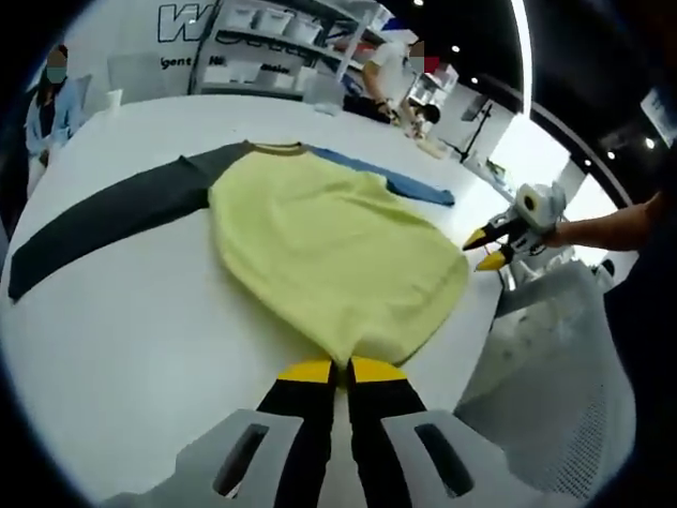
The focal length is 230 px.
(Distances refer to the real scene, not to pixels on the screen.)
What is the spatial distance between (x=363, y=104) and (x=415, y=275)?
1.672 metres

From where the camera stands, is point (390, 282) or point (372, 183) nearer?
point (390, 282)

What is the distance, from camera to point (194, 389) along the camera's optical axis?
0.104 m

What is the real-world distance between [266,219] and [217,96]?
0.863 metres

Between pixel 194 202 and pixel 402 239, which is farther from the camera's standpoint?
pixel 402 239

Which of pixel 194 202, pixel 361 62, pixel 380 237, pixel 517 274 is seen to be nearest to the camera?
pixel 194 202

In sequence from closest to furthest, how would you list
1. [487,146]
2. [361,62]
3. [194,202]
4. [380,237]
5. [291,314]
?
1. [291,314]
2. [194,202]
3. [380,237]
4. [361,62]
5. [487,146]

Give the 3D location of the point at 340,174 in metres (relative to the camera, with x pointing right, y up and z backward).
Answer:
(0.003, 0.144, -0.394)

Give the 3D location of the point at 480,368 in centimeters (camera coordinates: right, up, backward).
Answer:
(16.0, -12.9, -19.7)

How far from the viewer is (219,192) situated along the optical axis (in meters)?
0.230

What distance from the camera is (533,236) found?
265mm

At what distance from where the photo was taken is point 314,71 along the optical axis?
1.896 m

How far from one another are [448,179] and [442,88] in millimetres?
4326

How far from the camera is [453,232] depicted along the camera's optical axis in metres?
0.424

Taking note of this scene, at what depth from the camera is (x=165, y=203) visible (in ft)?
0.634

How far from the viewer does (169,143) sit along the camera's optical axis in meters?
0.297

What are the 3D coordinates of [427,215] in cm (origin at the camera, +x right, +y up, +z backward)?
(17.9, 7.6, -42.7)

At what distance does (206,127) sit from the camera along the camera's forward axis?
39.4cm

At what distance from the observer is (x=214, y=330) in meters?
0.139

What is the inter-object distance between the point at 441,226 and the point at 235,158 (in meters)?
0.398

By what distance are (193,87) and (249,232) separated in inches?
98.50

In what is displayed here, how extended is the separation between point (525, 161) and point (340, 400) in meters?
5.695

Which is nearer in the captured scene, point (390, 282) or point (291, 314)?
point (291, 314)
